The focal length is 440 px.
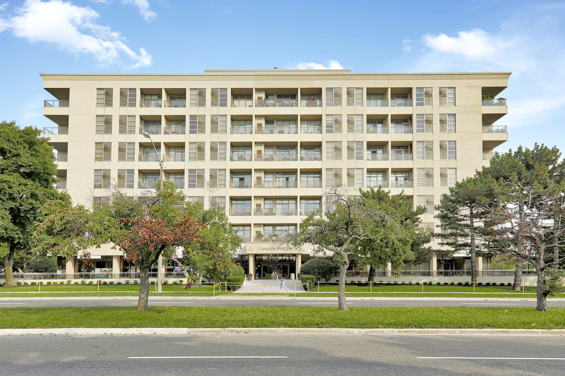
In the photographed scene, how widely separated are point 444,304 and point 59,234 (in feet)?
64.0

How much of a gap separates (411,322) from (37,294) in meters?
25.9

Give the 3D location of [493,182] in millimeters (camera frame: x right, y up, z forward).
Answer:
(17170, 475, 36156)

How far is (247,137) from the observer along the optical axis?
5325 cm

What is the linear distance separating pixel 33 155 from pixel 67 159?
43.2 ft

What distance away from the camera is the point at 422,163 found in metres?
52.5

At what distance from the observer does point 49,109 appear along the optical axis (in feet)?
175

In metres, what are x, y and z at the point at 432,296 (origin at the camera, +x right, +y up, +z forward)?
(10.14, -7.34, 30.08)

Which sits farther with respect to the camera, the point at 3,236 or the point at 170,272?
the point at 170,272

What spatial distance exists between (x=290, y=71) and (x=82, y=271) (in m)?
34.8

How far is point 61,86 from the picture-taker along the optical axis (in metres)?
53.5

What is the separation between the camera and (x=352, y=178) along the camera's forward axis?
52.7 metres

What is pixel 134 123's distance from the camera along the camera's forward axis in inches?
2088

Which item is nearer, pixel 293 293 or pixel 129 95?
pixel 293 293

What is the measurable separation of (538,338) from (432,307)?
665 centimetres

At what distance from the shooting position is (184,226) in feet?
50.9

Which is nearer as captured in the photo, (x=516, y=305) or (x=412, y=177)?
(x=516, y=305)

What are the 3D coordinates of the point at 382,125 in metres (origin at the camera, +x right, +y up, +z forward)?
(12.39, 7.69, 54.72)

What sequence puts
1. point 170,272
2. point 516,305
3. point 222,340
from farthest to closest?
1. point 170,272
2. point 516,305
3. point 222,340

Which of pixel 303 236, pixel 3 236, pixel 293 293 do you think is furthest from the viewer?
pixel 3 236

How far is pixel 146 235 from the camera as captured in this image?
14812 millimetres

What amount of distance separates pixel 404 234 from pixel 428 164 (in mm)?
27131

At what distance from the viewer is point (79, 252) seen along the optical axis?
48125 mm
